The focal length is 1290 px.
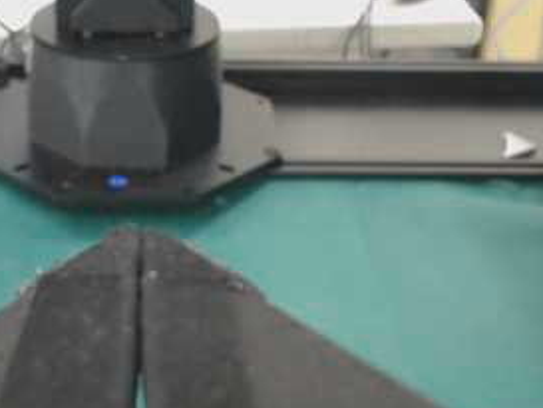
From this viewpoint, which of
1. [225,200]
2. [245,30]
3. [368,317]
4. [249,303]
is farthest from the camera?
[245,30]

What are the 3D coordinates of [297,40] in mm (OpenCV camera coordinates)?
(23, -149, 1191)

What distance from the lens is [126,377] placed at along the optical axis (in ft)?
0.372

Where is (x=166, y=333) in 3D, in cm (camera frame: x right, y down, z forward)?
(-1.0, 1.2, 12.2)

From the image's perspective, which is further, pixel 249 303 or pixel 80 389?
pixel 249 303

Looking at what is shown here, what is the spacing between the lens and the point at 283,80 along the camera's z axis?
956mm

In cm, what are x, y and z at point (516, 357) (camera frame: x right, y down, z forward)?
(12.3, 7.8, 66.9)

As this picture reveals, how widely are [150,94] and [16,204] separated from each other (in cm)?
10.5

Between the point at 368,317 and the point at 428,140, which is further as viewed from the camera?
the point at 428,140

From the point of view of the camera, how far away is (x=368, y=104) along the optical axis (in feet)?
3.100

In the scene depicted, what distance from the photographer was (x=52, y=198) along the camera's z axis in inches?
29.42

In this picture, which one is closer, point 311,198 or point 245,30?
point 311,198

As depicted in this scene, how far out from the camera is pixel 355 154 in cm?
87.3

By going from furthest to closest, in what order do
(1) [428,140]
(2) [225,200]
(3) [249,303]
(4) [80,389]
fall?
1. (1) [428,140]
2. (2) [225,200]
3. (3) [249,303]
4. (4) [80,389]

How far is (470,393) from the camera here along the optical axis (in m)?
0.642

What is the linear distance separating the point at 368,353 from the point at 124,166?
0.662ft

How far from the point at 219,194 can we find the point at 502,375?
21.2 centimetres

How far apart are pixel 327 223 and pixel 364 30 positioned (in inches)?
18.51

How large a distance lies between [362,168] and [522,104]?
184mm

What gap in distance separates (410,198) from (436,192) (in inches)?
0.73

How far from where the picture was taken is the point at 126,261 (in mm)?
137

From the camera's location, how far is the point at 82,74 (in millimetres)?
742

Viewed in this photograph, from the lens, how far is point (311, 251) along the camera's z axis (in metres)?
0.745
